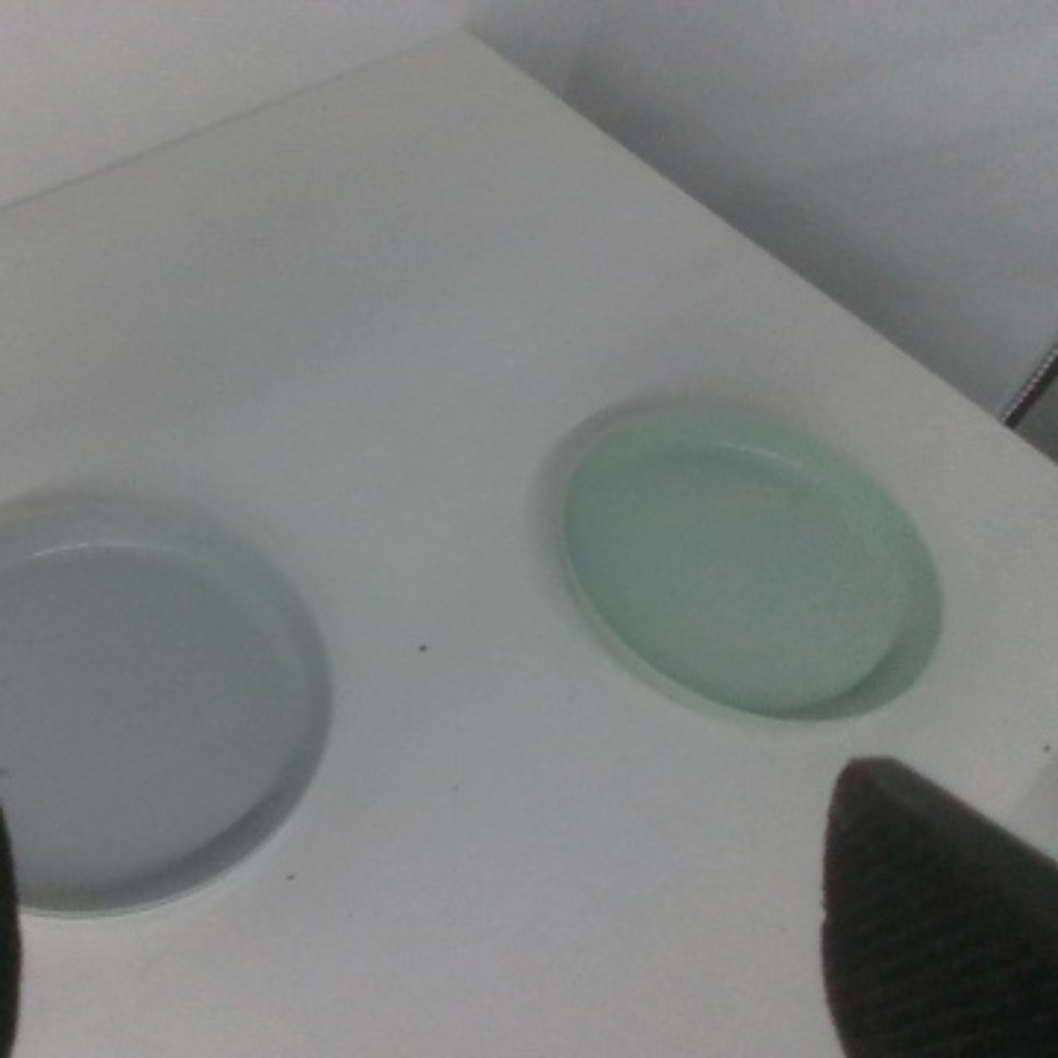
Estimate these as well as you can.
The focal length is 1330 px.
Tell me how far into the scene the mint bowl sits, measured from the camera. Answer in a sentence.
The mint bowl is at a depth of 64.8cm.

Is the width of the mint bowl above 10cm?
yes

